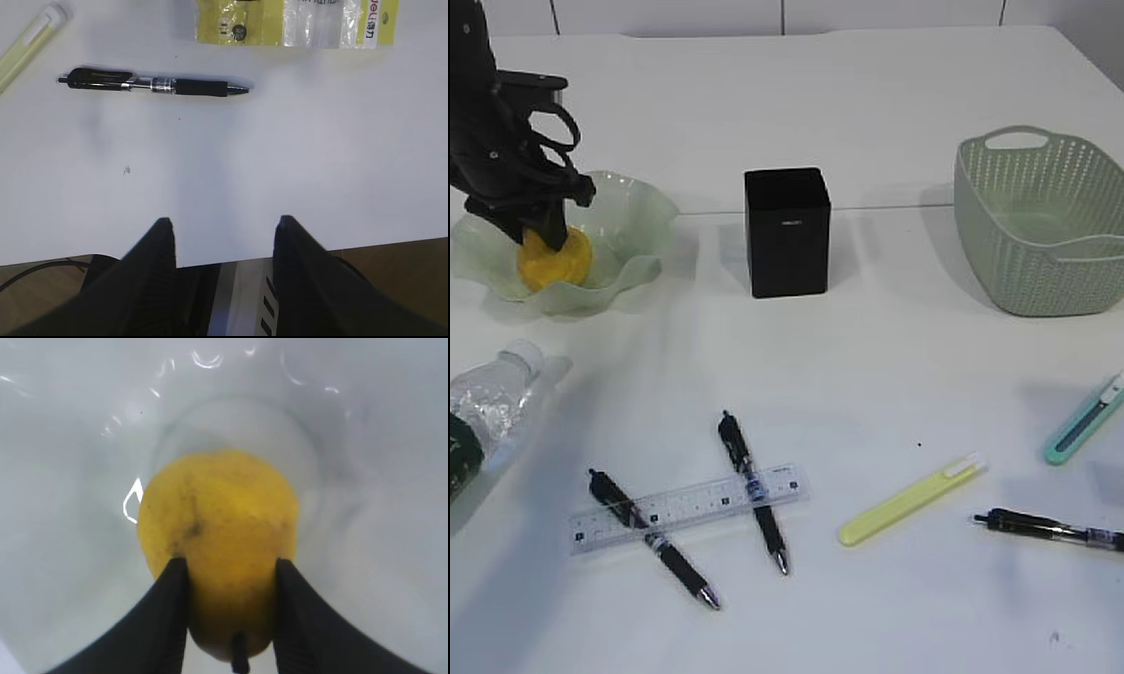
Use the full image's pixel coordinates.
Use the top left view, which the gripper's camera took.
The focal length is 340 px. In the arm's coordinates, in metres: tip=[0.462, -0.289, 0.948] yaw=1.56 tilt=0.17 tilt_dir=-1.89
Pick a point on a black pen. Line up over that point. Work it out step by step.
Black pen: at (155, 84)
Where the gripper would land: (250, 116)
Error right in the picture ≈ -0.071 m
Error up in the picture ≈ 0.023 m
Picture right, in the arm's axes = (cos(yaw), sin(yaw)) = (cos(1.56), sin(1.56)) = (0.011, 1.000)
Picture up, in the arm's axes = (-sin(yaw), cos(yaw)) = (-1.000, 0.011)
Move = error right × picture right + error up × picture up = -0.071 × (0.011, 1.000) + 0.023 × (-1.000, 0.011) = (-0.024, -0.071) m
Target = tip + move = (0.462, -0.289) + (-0.024, -0.071) = (0.438, -0.360) m
Length of the move = √((-0.024)² + (-0.071)²) = 0.075 m
Lined up before the move (within 0.02 m)? 0.075 ≥ 0.02, so no
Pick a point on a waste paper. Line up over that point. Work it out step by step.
Waste paper: at (291, 21)
Where the gripper would land: (250, 116)
Error right in the picture ≈ 0.024 m
Error up in the picture ≈ 0.067 m
Picture right, in the arm's axes = (cos(yaw), sin(yaw)) = (cos(1.56), sin(1.56)) = (0.011, 1.000)
Picture up, in the arm's axes = (-sin(yaw), cos(yaw)) = (-1.000, 0.011)
Move = error right × picture right + error up × picture up = 0.024 × (0.011, 1.000) + 0.067 × (-1.000, 0.011) = (-0.067, 0.025) m
Target = tip + move = (0.462, -0.289) + (-0.067, 0.025) = (0.395, -0.264) m
Length of the move = √((-0.067)² + 0.025²) = 0.072 m
Lined up before the move (within 0.02 m)? 0.072 ≥ 0.02, so no
